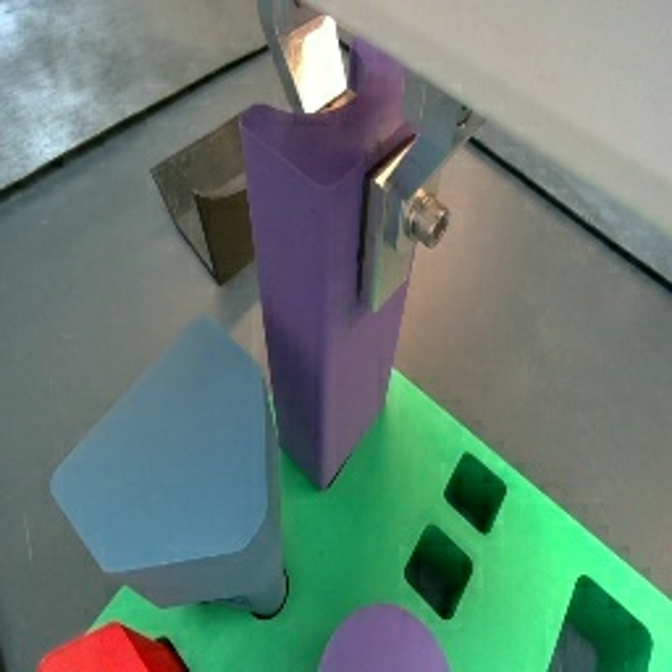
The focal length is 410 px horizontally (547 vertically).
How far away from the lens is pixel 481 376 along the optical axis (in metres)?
0.314

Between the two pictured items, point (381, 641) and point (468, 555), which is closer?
point (381, 641)

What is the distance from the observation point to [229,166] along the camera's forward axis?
41.1 centimetres

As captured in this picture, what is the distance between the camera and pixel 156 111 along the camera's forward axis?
48.4 centimetres

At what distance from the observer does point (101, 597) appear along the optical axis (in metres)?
0.249

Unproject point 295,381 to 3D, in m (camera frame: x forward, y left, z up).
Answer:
(0.192, 0.015, -0.015)

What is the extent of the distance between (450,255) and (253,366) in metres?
0.275

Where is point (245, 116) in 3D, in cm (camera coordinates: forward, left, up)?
(12.8, 2.6, 5.2)

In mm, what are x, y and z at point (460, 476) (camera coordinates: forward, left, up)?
(249, -80, -63)

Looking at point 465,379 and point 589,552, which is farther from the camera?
point 465,379

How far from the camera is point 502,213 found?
39.5 centimetres

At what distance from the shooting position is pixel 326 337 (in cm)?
15.7

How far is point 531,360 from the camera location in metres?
0.319

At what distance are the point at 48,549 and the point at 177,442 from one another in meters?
0.204

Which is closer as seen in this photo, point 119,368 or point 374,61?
point 374,61

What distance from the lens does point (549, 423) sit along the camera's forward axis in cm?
29.5

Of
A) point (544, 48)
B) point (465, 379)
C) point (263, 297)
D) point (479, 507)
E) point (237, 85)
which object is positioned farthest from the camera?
point (237, 85)

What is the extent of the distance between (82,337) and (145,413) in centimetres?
25.1

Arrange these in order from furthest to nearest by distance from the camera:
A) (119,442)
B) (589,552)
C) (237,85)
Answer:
(237,85) > (589,552) > (119,442)

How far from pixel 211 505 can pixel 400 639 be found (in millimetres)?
81

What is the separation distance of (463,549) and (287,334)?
125mm

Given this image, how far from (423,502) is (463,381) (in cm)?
11.2

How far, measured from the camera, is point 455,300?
0.348 m
